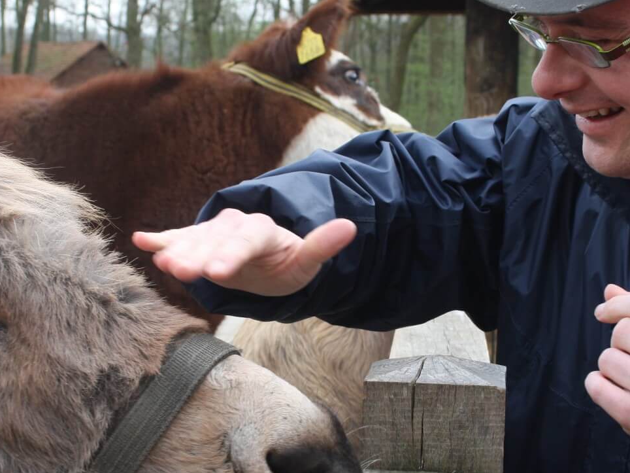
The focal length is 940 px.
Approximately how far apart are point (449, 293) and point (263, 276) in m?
0.57

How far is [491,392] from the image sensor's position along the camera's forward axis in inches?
64.7

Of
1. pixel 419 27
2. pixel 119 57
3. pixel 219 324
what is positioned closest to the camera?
pixel 219 324

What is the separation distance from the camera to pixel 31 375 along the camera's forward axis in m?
1.66

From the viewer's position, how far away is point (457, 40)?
17.3m

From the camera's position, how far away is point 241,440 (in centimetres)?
166

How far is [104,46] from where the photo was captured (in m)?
21.9

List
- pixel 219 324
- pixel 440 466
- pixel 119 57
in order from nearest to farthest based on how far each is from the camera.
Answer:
pixel 440 466
pixel 219 324
pixel 119 57

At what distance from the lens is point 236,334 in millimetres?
3458

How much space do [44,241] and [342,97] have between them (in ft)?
12.1

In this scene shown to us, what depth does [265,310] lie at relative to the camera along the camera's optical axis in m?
1.88

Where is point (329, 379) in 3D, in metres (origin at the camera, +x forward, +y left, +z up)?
(3.18, -0.05, -0.49)

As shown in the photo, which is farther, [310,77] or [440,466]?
[310,77]

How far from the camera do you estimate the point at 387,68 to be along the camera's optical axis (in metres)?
19.4

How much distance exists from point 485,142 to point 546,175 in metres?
0.19

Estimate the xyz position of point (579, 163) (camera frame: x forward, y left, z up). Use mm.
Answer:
(1882, -521, 143)

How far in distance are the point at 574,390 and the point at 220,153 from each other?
11.7ft

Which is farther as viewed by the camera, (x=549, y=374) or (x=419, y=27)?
(x=419, y=27)

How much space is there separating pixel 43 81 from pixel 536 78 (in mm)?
5026

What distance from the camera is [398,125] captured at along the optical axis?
5.46 m

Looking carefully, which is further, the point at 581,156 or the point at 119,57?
the point at 119,57

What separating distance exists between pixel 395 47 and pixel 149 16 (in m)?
7.49

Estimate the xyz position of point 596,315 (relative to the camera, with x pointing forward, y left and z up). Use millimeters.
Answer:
(1470, -437, -124)
